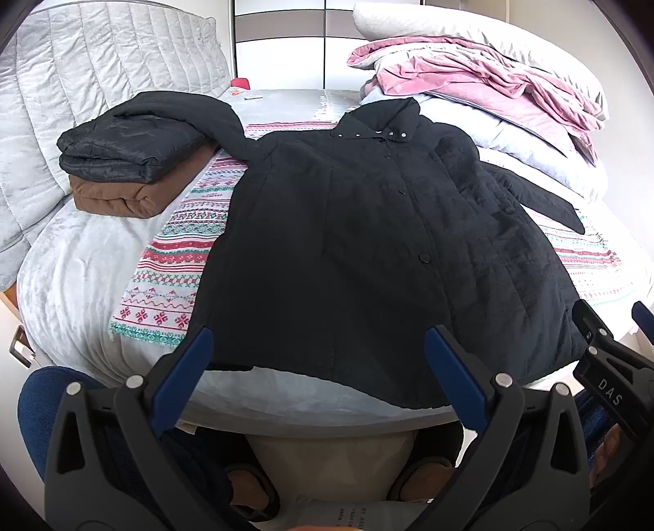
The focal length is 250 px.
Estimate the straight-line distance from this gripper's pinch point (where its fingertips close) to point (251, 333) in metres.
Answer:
0.100

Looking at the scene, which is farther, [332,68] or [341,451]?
[332,68]

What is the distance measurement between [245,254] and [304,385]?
0.154m

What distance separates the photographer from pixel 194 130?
1.247 ft

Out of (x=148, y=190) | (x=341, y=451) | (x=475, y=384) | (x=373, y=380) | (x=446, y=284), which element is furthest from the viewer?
(x=341, y=451)

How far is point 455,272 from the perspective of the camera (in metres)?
0.259

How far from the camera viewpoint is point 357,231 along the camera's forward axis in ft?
1.013

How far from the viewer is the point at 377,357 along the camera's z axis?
195mm

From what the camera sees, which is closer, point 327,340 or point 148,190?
point 327,340

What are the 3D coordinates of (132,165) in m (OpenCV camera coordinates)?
(-0.305, -0.155, 0.307)

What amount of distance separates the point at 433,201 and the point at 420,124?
12.86 inches

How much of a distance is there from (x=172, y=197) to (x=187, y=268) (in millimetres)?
201

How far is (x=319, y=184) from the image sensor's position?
0.392 m

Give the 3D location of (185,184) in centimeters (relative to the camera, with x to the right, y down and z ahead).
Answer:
(-26.5, -14.9, 43.5)

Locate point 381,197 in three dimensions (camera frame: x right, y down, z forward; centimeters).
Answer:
(9.4, -9.5, 36.8)

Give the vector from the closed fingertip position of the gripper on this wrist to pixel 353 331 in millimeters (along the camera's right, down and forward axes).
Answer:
(30, 27, 82)

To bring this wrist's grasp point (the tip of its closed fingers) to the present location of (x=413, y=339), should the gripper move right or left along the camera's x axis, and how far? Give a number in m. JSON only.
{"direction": "right", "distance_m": 0.083}

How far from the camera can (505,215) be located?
34.3cm

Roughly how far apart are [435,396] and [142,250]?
419mm

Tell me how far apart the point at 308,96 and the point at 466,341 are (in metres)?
1.395

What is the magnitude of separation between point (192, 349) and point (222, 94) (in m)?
1.616

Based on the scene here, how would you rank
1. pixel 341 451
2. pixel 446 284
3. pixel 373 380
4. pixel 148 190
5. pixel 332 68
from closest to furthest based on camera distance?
pixel 373 380, pixel 446 284, pixel 148 190, pixel 341 451, pixel 332 68

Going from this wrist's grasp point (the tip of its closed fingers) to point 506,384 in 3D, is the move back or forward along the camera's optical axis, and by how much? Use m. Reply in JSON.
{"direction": "back", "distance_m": 0.071}

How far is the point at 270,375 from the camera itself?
213 millimetres

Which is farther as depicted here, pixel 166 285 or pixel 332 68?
pixel 332 68

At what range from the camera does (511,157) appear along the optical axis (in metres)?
0.539

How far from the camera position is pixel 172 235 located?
0.334 meters
